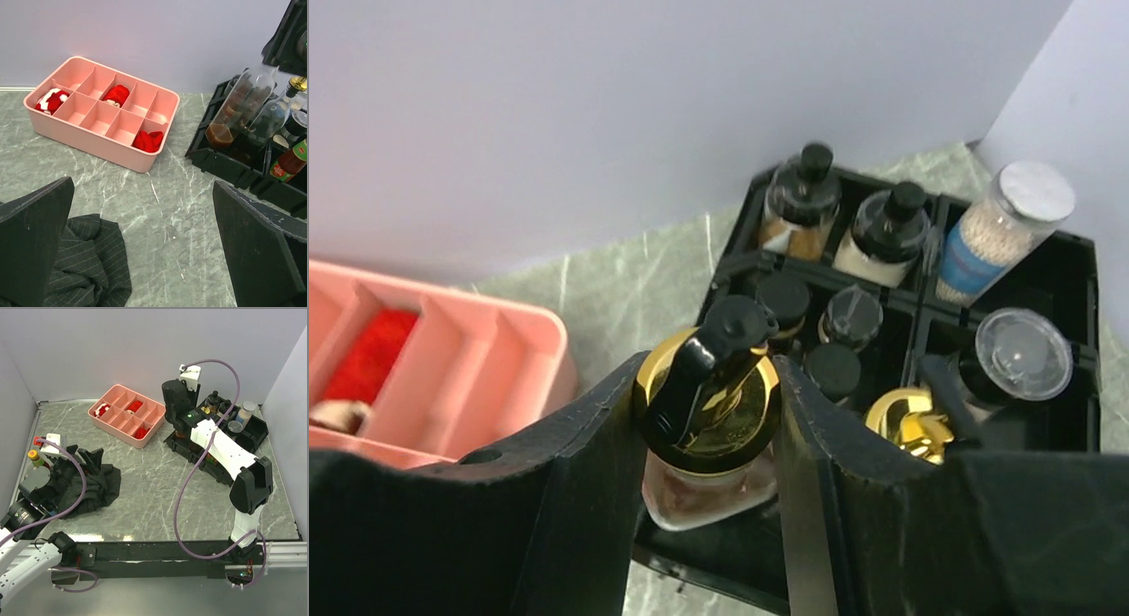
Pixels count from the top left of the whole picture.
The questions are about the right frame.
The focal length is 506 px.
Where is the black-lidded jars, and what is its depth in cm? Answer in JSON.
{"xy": [803, 193], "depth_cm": 40.8}
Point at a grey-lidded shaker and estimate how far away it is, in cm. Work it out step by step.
Location: (1013, 218)
Edges: (970, 206), (1021, 258)
Size in pixels = √((1021 - 970)² + (258 - 206)²) = 73 px
Real size ≈ 5.7 cm
Depth = focal length × real size / size in pixels = 506 × 5.7 / 73 = 39.5 cm
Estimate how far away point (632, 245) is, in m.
0.513
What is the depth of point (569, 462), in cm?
7.3
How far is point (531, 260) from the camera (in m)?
0.494
